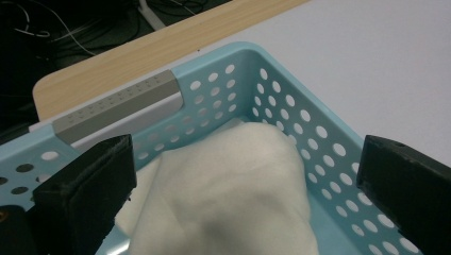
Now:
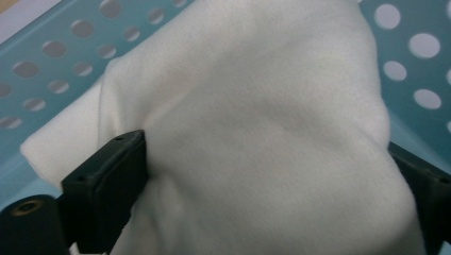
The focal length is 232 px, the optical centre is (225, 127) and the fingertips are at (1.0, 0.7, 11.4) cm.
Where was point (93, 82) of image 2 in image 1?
[158, 154]
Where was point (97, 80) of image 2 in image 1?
[159, 154]
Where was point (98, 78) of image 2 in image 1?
[161, 153]
